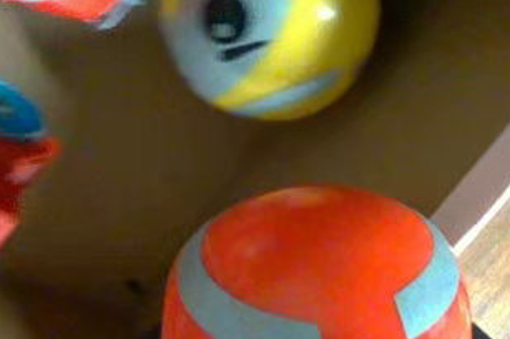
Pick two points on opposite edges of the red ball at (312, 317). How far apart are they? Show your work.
True span ≈ 4.6 cm
Opposite edges: (163, 317), (469, 317)
Apparent span = 469 − 163 = 306 px
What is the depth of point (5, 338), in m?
0.176
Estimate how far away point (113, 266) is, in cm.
20.9
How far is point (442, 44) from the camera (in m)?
0.147
